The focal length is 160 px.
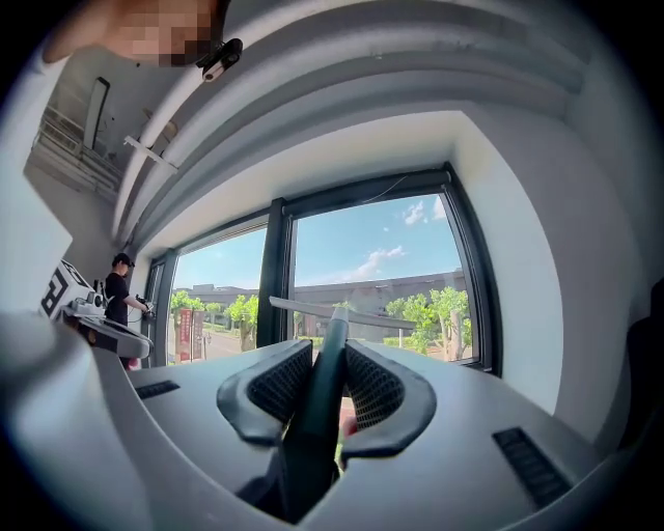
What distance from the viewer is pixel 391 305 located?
0.62 m

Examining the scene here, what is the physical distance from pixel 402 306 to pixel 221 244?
1.37m

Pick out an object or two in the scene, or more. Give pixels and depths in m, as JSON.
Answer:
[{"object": "squeegee", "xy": [326, 372], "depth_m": 0.090}]

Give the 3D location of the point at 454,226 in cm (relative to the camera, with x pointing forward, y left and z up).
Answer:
(56.4, -54.4, 15.6)

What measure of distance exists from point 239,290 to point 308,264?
54.8cm

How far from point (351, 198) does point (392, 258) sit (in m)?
0.34

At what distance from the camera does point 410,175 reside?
0.63 m

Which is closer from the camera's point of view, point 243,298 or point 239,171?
point 239,171

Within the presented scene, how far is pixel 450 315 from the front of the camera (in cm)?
52.9

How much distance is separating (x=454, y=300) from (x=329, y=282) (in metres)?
0.56

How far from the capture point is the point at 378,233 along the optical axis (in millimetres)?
714

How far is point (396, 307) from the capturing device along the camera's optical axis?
0.61 metres

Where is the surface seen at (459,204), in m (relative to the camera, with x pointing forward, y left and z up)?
(0.530, -0.549, 0.245)

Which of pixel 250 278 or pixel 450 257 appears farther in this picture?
pixel 250 278

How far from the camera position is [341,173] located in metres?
0.70

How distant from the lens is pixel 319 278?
2.474 feet

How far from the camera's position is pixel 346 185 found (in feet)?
2.50

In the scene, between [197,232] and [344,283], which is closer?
[344,283]
